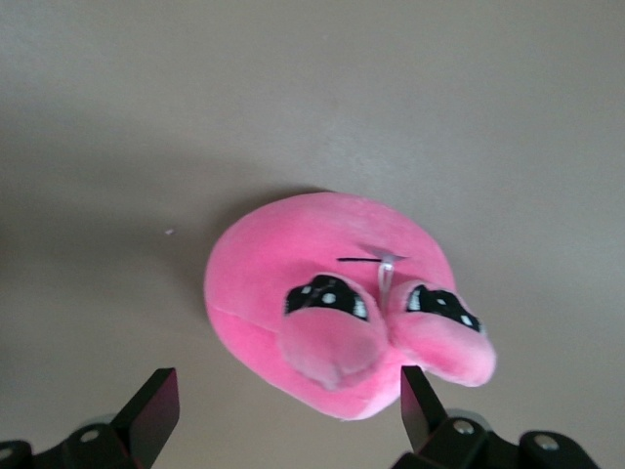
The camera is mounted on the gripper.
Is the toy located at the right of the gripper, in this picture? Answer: Yes.
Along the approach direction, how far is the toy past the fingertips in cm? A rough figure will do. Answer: About 4 centimeters.
